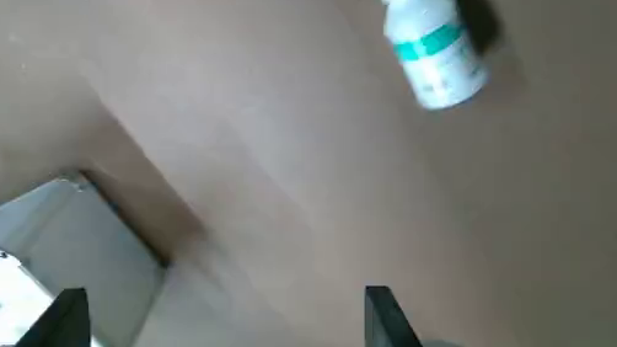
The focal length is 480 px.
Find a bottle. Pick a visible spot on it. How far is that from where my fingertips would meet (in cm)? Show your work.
Where the fingertips would meet: at (231, 292), depth ≈ 15.6 cm
Bottle: at (425, 33), depth ≈ 29.8 cm
Ahead = object depth - fingertip depth = 29.8 - 15.6 = 14.2 cm
Right of the fingertips ≈ 11.4 cm
Down from the fingertips ≈ -11.2 cm
Distance = √(ahead² + right² + down²) = √(14.2² + 11.4² + (-11.2)²) = 21.4 cm
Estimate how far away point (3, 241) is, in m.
0.392
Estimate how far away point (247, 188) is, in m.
0.447
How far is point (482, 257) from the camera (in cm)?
43.1
